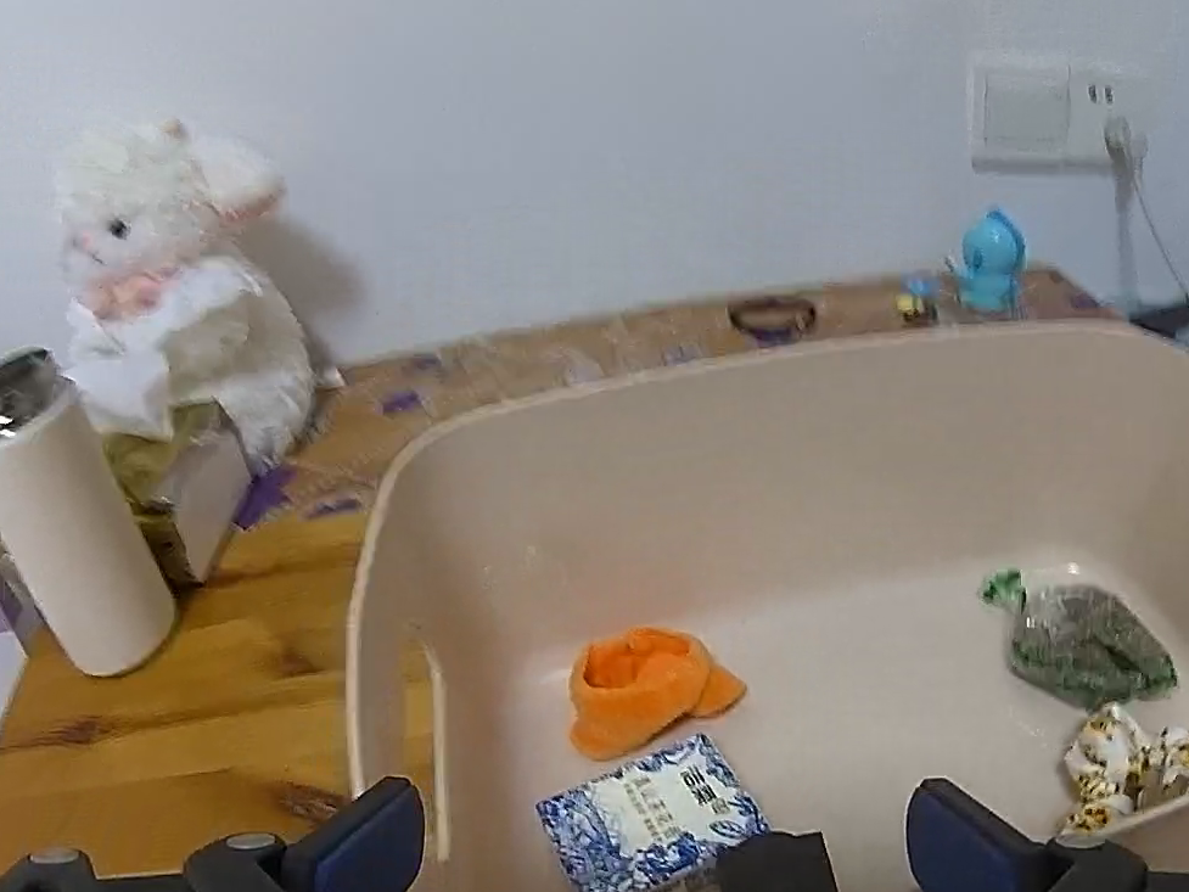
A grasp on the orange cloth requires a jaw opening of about 5cm.
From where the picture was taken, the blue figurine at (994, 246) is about 58cm away.
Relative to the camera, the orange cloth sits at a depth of 32cm.
